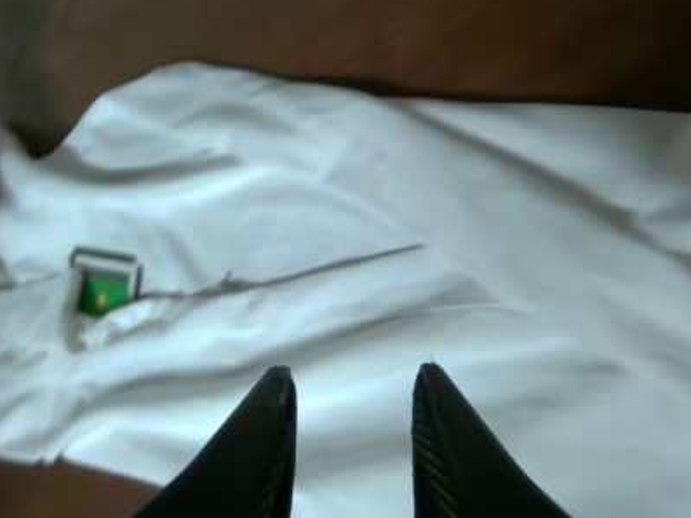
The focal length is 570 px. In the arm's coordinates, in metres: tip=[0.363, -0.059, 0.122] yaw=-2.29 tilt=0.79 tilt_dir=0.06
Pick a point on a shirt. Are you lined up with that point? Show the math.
Shirt: at (535, 292)
Going straight down, the gripper lands at: (565, 334)
Error right in the image ≈ -0.010 m
Error up in the image ≈ 0.014 m
Image right, in the arm's axes = (cos(yaw), sin(yaw)) = (cos(-2.29), sin(-2.29)) = (-0.659, -0.752)
Image up, in the arm's axes = (-sin(yaw), cos(yaw)) = (0.752, -0.659)
Move = error right * image right + error up * image up = -0.010 * (-0.659, -0.752) + 0.014 * (0.752, -0.659) = (0.017, -0.002) m
Target = tip + move = (0.363, -0.059) + (0.017, -0.002) = (0.380, -0.061) m
Length of the move = sqrt(0.017^2 + (-0.002)^2) = 0.017 m
Lined up (within 0.02 m)? 0.017 < 0.02, so yes
